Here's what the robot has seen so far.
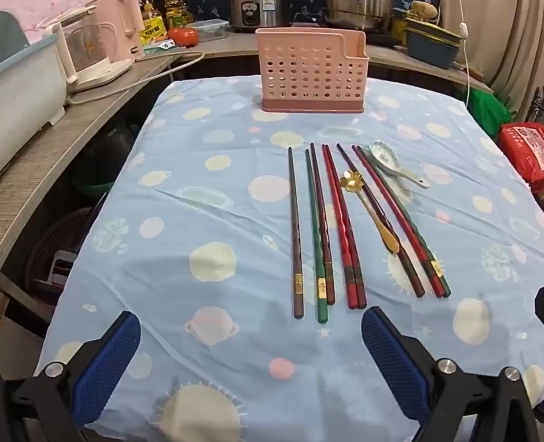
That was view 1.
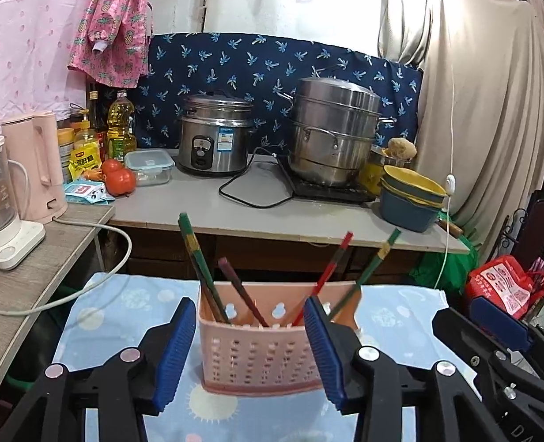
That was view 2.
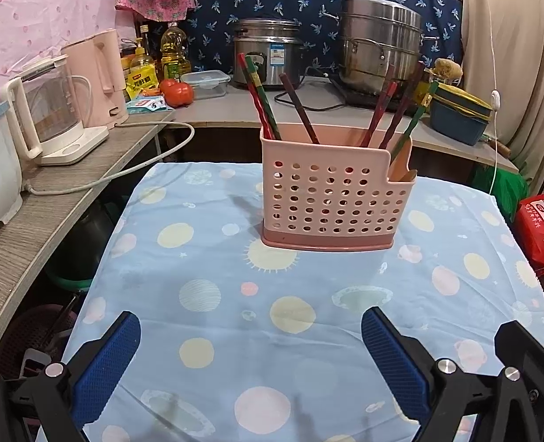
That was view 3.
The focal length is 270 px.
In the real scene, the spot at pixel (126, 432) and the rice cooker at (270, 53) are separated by 37.4 inches, point to point.
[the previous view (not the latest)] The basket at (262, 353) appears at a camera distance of 10.1 inches.
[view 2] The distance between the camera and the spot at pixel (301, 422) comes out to 10.6 inches.
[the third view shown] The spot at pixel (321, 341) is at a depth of 9.9 inches.
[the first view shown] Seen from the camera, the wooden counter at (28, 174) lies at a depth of 10.7 inches.
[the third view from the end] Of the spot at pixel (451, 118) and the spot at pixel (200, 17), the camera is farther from the spot at pixel (200, 17).
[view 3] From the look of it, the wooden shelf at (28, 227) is 10.8 inches from the camera.
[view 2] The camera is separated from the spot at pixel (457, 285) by 33.4 inches.
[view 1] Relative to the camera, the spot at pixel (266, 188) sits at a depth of 12.4 inches.
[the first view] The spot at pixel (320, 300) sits 8.6 inches from the camera.
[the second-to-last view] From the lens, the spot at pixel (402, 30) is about 35.1 inches away.
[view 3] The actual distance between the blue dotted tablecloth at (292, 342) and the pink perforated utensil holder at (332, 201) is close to 6.2 inches.
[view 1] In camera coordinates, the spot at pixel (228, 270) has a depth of 9.6 inches.
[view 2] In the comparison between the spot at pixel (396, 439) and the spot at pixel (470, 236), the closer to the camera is the spot at pixel (396, 439).
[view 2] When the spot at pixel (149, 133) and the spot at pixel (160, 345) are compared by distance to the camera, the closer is the spot at pixel (160, 345).
